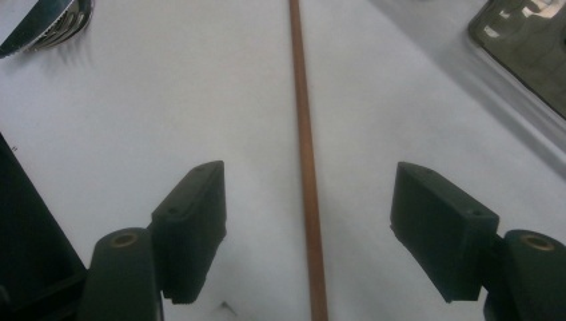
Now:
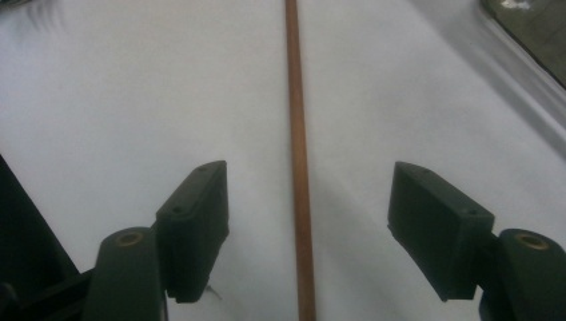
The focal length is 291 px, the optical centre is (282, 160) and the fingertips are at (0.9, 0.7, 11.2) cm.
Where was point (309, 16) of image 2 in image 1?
[313, 48]
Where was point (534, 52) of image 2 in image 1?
[521, 76]
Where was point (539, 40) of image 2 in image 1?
[525, 66]
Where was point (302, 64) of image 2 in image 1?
[308, 91]
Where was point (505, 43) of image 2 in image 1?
[494, 69]
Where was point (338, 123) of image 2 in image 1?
[343, 144]
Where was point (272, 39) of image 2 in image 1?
[281, 69]
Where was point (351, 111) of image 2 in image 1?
[355, 133]
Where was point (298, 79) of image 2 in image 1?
[305, 104]
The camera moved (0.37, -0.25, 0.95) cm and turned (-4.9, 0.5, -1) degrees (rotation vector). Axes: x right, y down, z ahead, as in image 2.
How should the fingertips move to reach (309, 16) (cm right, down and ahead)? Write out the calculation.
Match in image 1: (313, 48)
Lens distortion: small
Without the rotation = (313, 48) rotated by (4.9, -0.5, 1) degrees = (314, 19)
Parallax in x = 314 - 309 = 5 px, too small to triangulate
Depth by eye ≈ 15.5 cm
Right of the camera = (x - centre x) × depth / focal length = (309 - 282) × 15.5 / 291 = 1.4 cm
Down from the camera = (y - centre y) × depth / focal length = (16 - 160) × 15.5 / 291 = -7.7 cm
Offset = (right, down, depth) - fingertips = (1.4, -7.7, 15.5) - (0.9, 0.7, 11.2) = (0.5, -8.4, 4.3) cm
Between the fingers? no
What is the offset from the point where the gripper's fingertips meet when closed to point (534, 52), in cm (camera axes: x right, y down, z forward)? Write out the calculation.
Match in image 1: (521, 76)
Lens distortion: small
Without the rotation = (521, 76) rotated by (4.9, -0.5, 1) degrees = (525, 53)
Parallax in x = 525 - 534 = -9 px, too small to triangulate
Depth by eye ≈ 14.2 cm
Right of the camera = (x - centre x) × depth / focal length = (534 - 282) × 14.2 / 291 = 12.3 cm
Down from the camera = (y - centre y) × depth / focal length = (52 - 160) × 14.2 / 291 = -5.3 cm
Offset = (right, down, depth) - fingertips = (12.3, -5.3, 14.2) - (0.9, 0.7, 11.2) = (11.4, -6.0, 3.0) cm
Between the fingers? no
